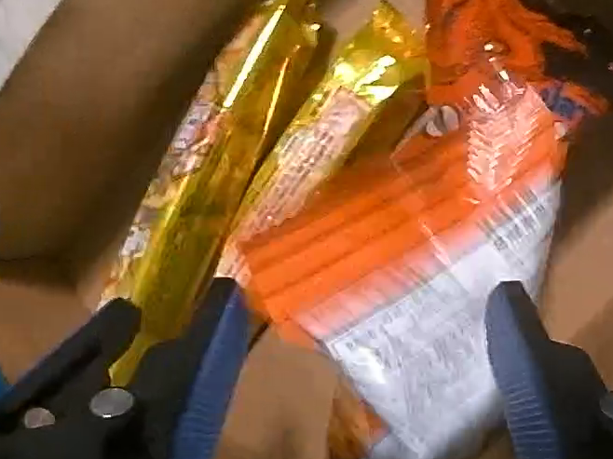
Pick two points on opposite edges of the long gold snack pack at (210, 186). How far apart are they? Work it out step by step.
Real size ≈ 3.8 cm
Edge pixels: (161, 162), (241, 201)
Apparent size = √((241 - 161)² + (201 - 162)²) = 89 px
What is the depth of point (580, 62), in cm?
16.9
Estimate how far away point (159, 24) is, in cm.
23.2
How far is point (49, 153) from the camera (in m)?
0.235
